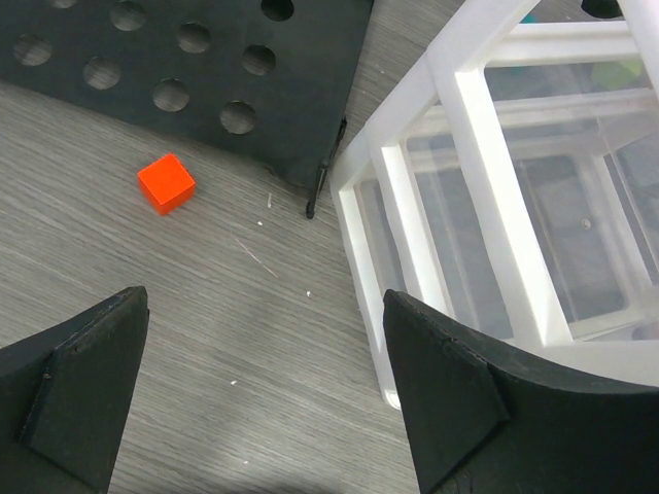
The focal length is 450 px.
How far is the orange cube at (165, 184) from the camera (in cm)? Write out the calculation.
Actual size ≈ 2.9 cm
Opposite edges: (146, 197), (186, 170)
Size in pixels = √((186 − 146)² + (197 − 170)²) = 48 px
Distance from the camera = focal length × actual size ÷ size in pixels = 450 × 2.9 ÷ 48 = 27.2 cm
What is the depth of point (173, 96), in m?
0.30
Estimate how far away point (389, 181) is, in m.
0.23
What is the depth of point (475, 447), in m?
0.08
